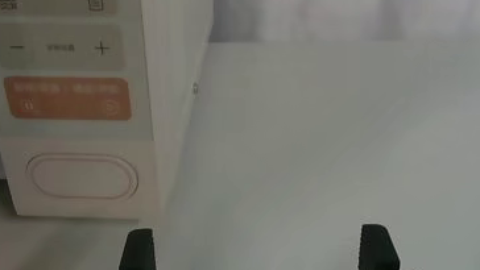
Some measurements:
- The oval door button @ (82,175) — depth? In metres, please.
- 0.264 meters
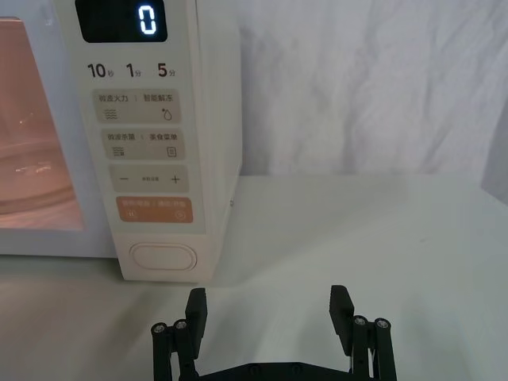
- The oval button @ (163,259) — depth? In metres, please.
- 0.265 meters
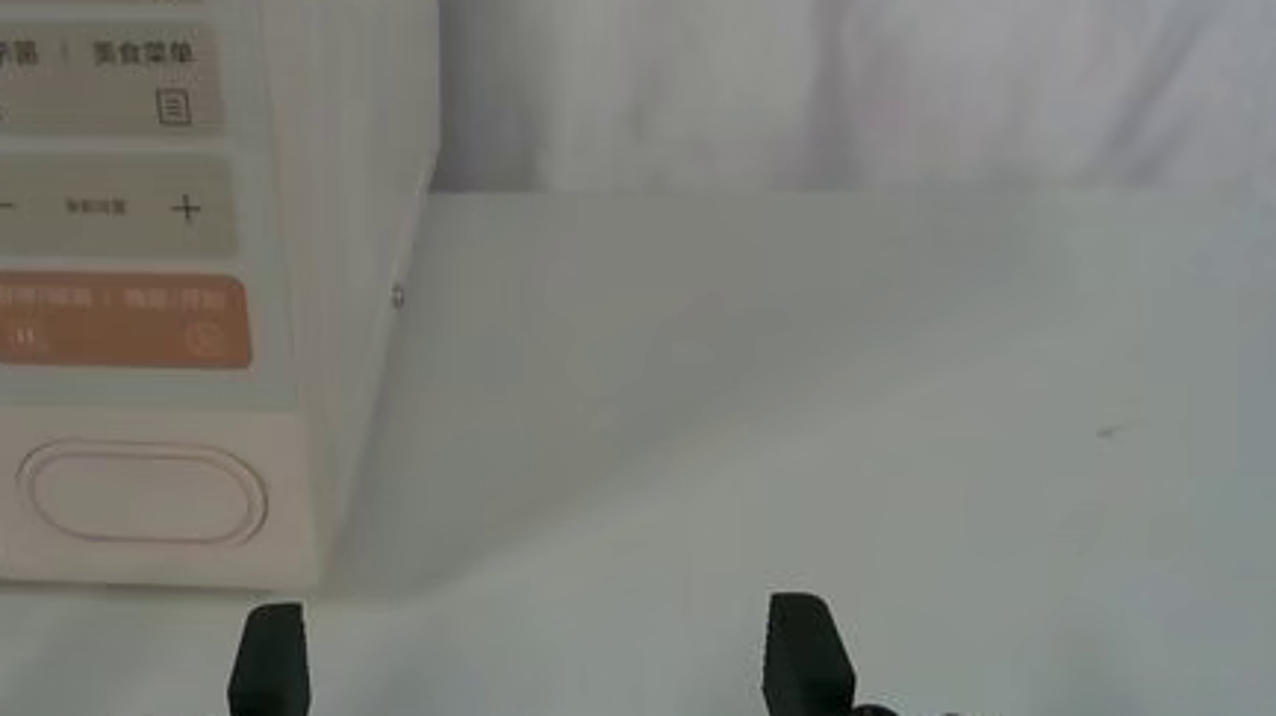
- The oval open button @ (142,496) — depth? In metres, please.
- 0.265 meters
